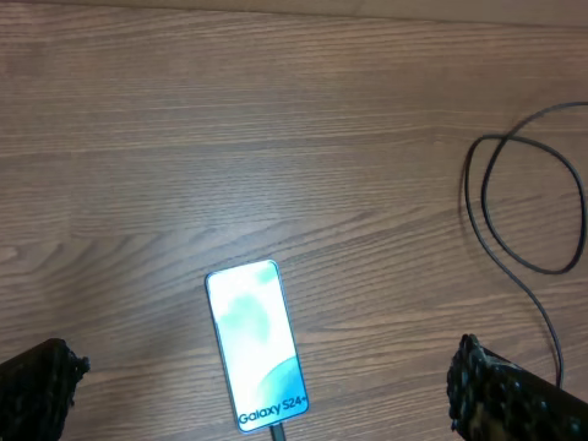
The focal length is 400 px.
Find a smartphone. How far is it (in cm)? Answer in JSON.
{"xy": [265, 381], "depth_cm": 39.6}
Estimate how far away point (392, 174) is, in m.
0.483
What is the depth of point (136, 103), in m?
0.420
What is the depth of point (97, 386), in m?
0.366
